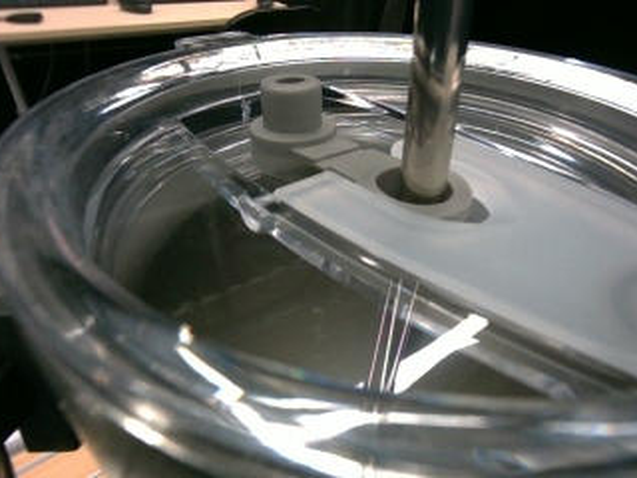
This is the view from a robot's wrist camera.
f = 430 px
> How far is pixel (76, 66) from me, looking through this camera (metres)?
About 1.653 m.
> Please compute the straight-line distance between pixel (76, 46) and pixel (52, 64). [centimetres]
About 10.6 cm.
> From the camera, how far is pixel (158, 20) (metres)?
About 1.236 m.
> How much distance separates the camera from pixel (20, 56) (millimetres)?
About 1461 mm.
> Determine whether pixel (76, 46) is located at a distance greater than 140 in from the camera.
No.
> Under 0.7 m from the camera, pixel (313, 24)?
No.
